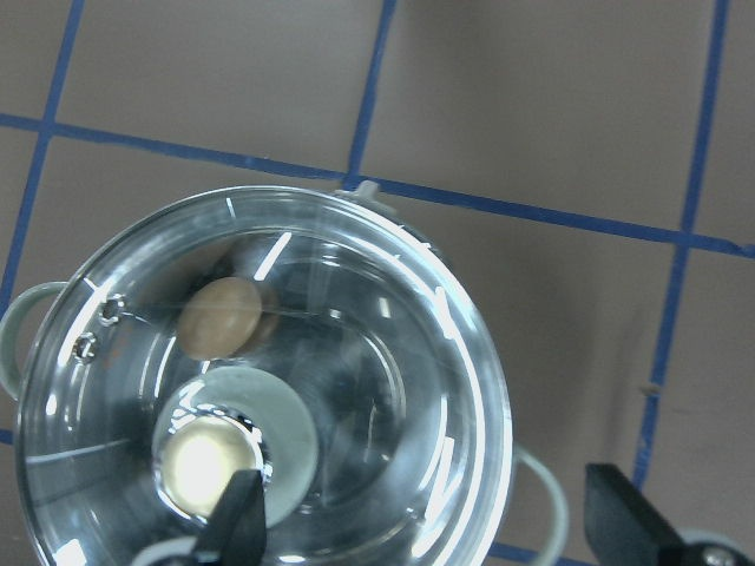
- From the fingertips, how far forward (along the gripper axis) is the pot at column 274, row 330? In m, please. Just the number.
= 0.198
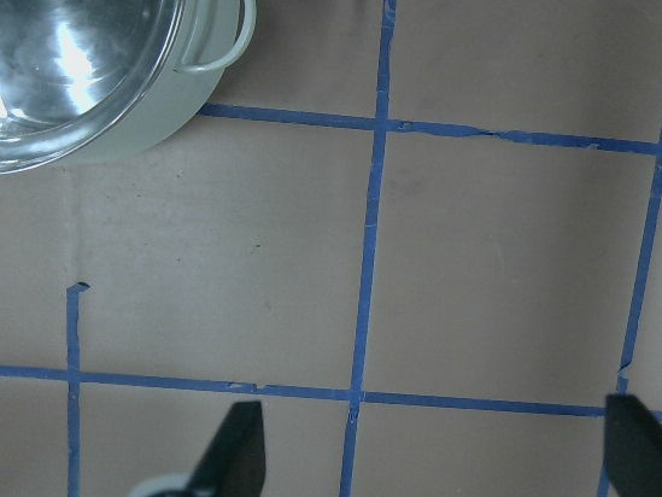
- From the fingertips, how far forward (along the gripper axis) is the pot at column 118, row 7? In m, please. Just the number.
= 0.252
